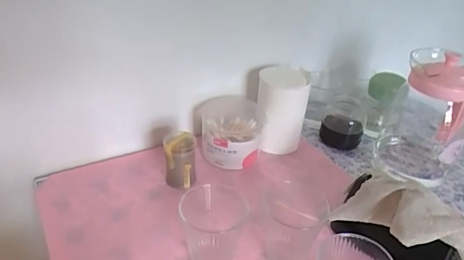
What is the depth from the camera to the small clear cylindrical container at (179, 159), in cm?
57.3
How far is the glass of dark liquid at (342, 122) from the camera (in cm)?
70.7
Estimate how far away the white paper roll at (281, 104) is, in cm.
64.6
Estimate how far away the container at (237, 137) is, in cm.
63.7
